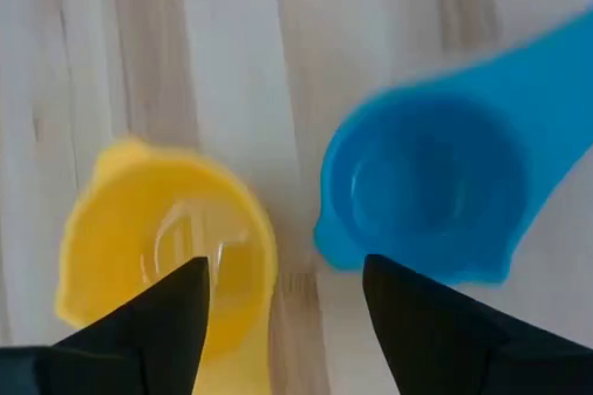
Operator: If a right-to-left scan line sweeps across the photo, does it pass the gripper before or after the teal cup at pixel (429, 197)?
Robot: after
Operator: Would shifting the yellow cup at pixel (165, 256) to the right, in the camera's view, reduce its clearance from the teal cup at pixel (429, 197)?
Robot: yes
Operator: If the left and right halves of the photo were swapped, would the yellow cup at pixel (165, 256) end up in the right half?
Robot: yes
